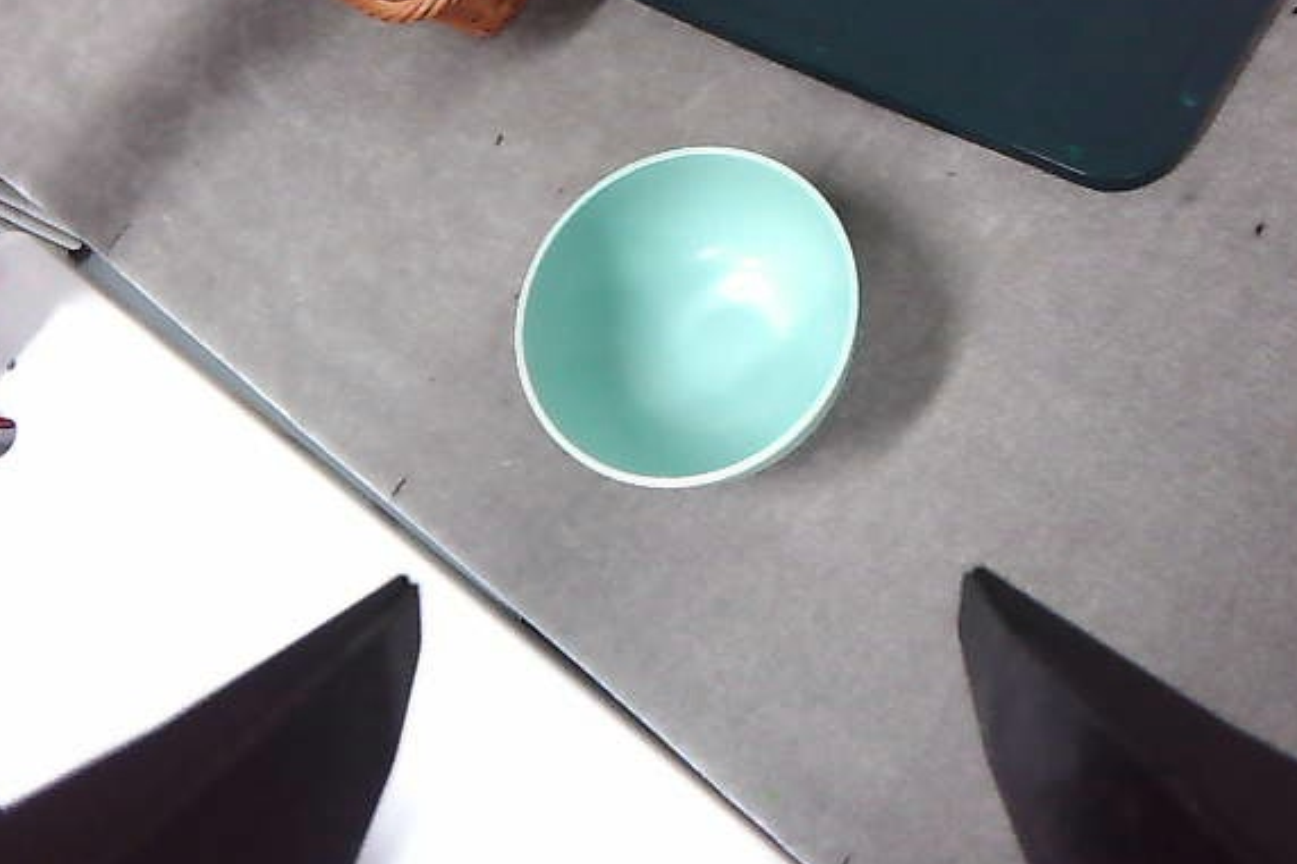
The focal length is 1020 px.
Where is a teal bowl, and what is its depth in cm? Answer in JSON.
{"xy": [688, 300], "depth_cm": 39.5}
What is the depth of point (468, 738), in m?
0.374
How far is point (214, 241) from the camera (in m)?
0.491
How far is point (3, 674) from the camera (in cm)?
45.4
